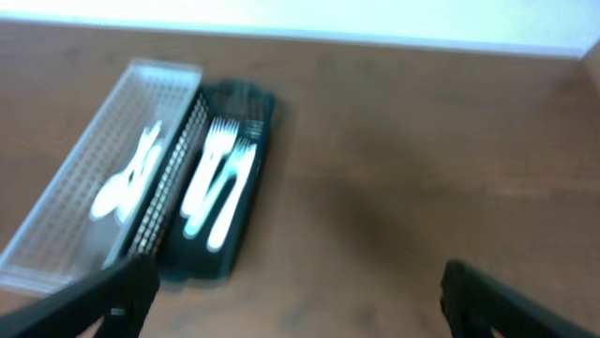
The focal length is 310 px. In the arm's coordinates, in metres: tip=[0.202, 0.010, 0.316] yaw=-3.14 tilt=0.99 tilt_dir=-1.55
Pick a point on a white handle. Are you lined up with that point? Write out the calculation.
White handle: at (194, 223)
Going straight down, the gripper lands at: (302, 336)
Gap right in the image ≈ -0.157 m
Gap up in the image ≈ 0.140 m
Image right, in the arm's axes = (cos(yaw), sin(yaw)) = (cos(-3.14), sin(-3.14)) = (-1.000, -0.002)
Image up, in the arm's axes = (-sin(yaw), cos(yaw)) = (0.002, -1.000)
Move = gap right × image right + gap up × image up = -0.157 × (-1.000, -0.002) + 0.140 × (0.002, -1.000) = (0.157, -0.140) m
Target = tip + move = (0.202, 0.010) + (0.157, -0.140) = (0.359, -0.130) m
Distance to move = √(0.157² + (-0.140)²) = 0.210 m
Lined up (within 0.02 m)? 0.210 ≥ 0.02, so no
